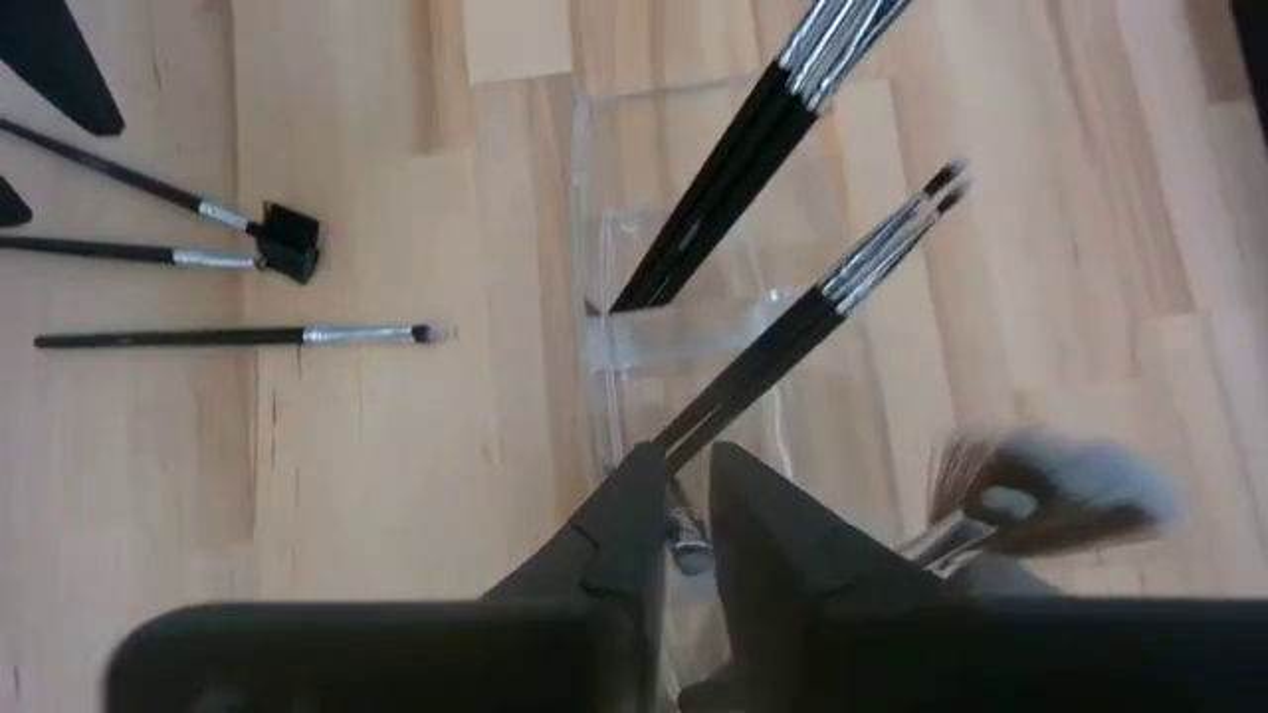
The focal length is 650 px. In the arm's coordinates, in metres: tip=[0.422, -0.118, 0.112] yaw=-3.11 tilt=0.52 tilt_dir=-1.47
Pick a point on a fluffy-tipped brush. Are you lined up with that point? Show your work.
Fluffy-tipped brush: pixel (1011, 496)
Going straight down, the gripper lands at: (673, 468)
Gap right in the image: about 0.051 m
Gap up in the image: about -0.004 m
Image right, in the arm's axes = (cos(yaw), sin(yaw)) = (cos(-3.11), sin(-3.11)) = (-1.000, -0.032)
Image up, in the arm's axes = (-sin(yaw), cos(yaw)) = (0.032, -1.000)
Move = gap right * image right + gap up * image up = 0.051 * (-1.000, -0.032) + (-0.004) * (0.032, -1.000) = (-0.051, 0.002) m
New position = tip + move = (0.422, -0.118) + (-0.051, 0.002) = (0.371, -0.116) m
Distance to move = sqrt((-0.051)^2 + 0.002^2) = 0.051 m
Lined up (within 0.02 m)? 0.051 >= 0.02, so no
